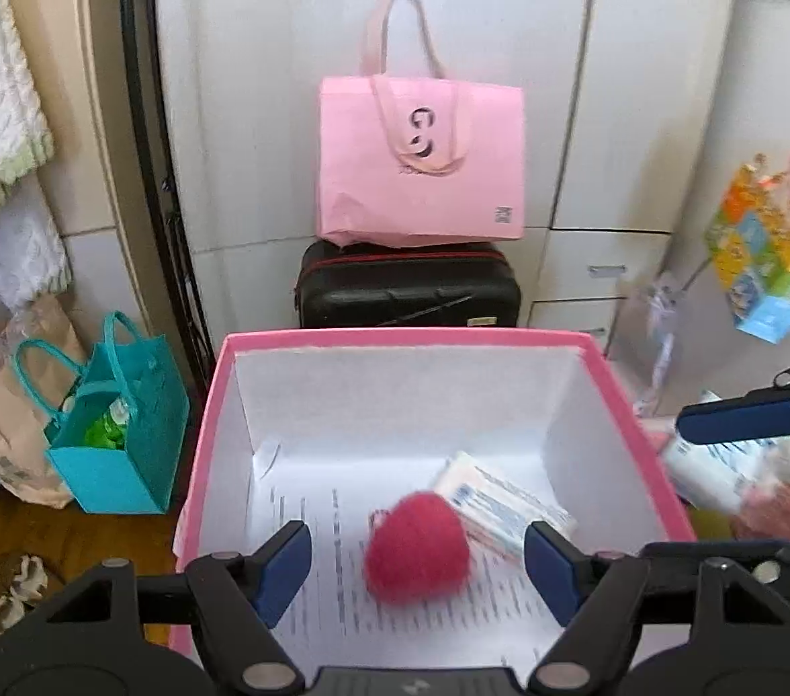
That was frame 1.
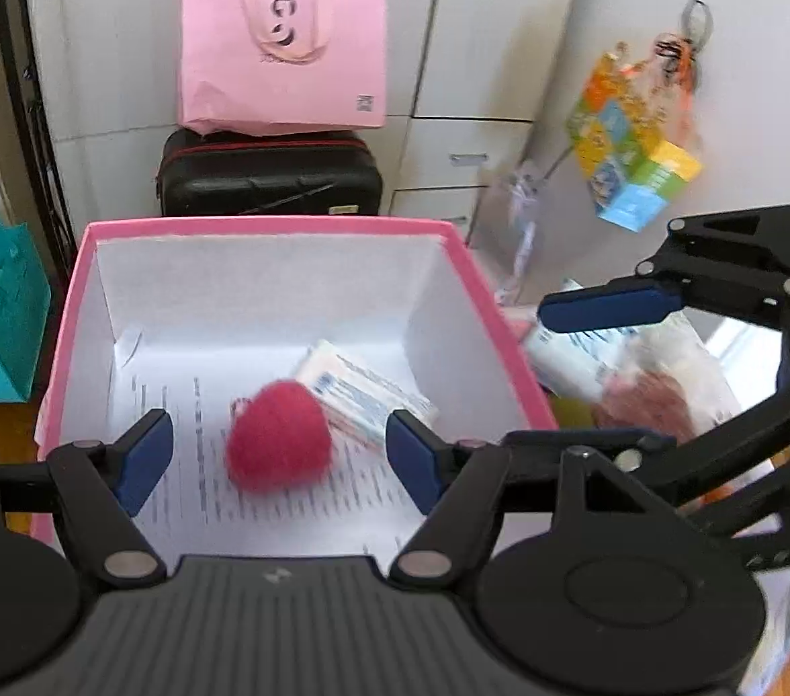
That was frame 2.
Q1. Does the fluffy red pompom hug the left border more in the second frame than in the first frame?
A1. yes

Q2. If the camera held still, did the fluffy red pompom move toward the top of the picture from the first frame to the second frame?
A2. yes

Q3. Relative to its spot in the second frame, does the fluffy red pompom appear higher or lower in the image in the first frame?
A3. lower

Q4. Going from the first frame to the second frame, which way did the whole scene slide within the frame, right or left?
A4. left

